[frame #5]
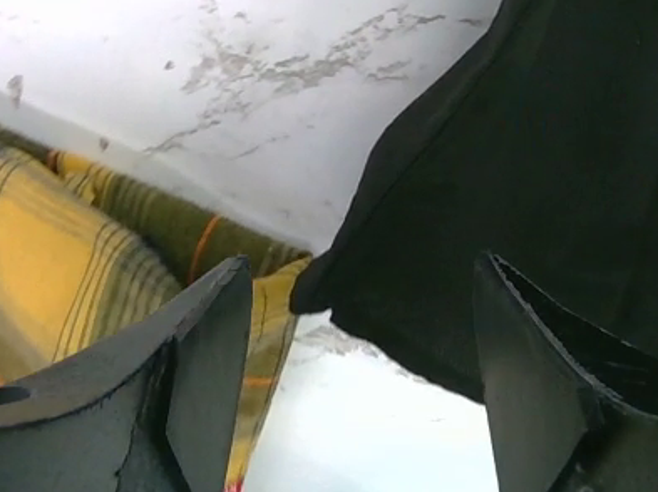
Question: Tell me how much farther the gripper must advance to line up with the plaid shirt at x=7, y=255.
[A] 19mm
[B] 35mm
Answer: B

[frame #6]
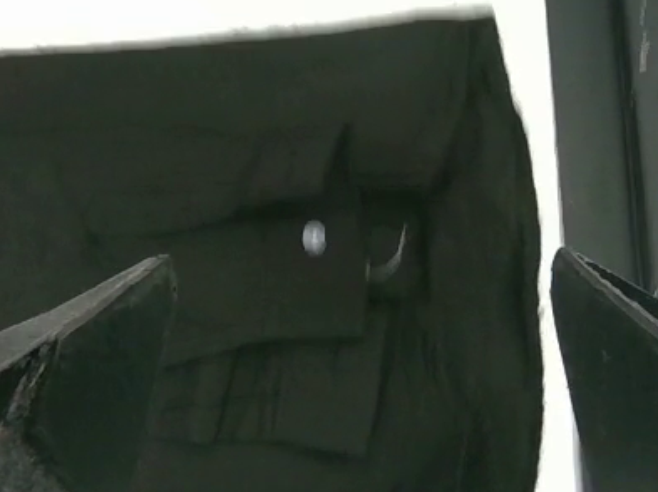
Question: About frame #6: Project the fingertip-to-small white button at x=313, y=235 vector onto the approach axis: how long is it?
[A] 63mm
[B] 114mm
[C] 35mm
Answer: B

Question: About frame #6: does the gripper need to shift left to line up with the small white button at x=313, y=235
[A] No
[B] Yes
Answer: B

